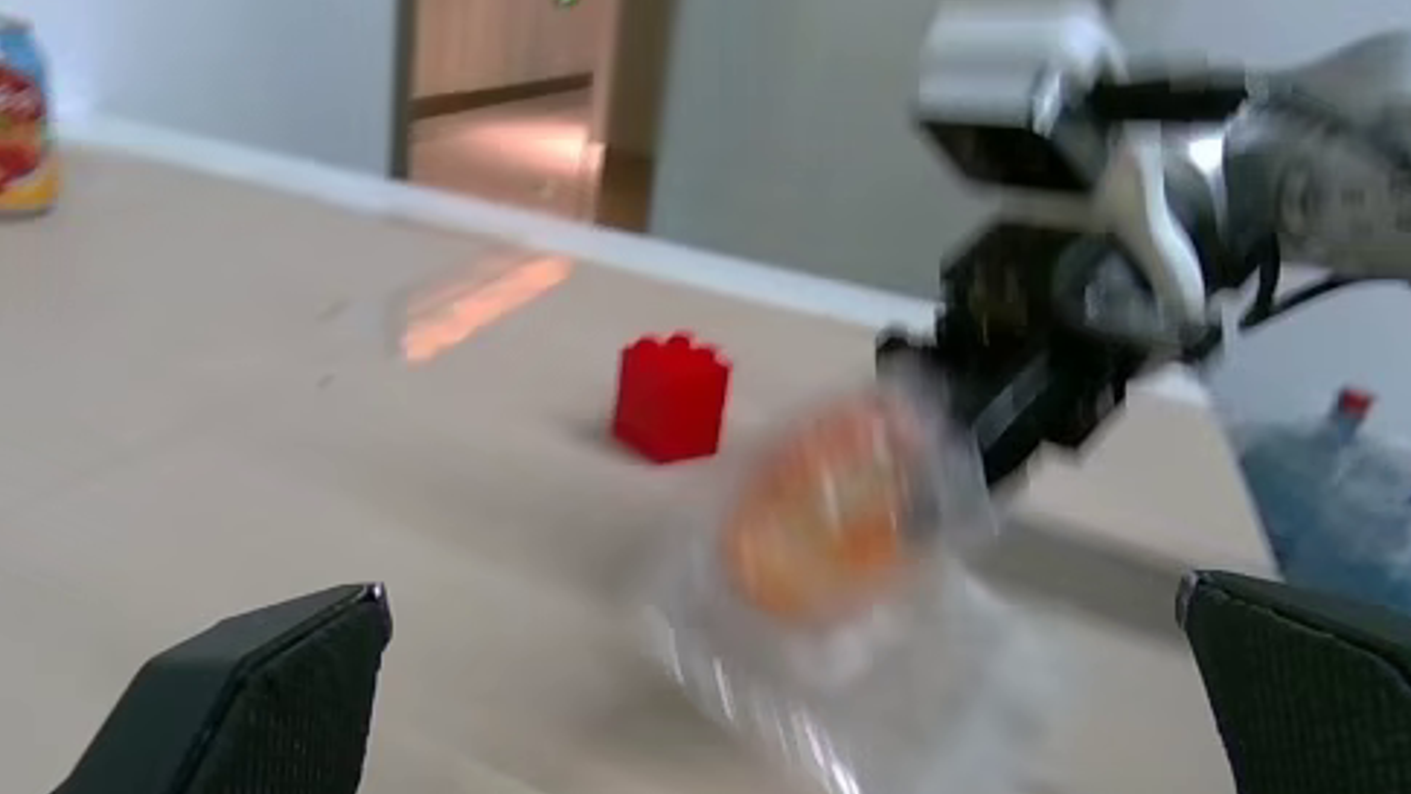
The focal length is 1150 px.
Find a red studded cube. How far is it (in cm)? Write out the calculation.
Location: (670, 397)
Opposite edges: (662, 464), (680, 334)
Size in pixels = sqrt((680 - 662)^2 + (464 - 334)^2) = 131 px
Real size ≈ 4.9 cm
Depth = focal length * real size / size in pixels = 1150 * 4.9 / 131 = 43.0 cm
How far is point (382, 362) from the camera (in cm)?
49.1
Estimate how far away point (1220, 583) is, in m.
0.10
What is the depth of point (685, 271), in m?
0.71
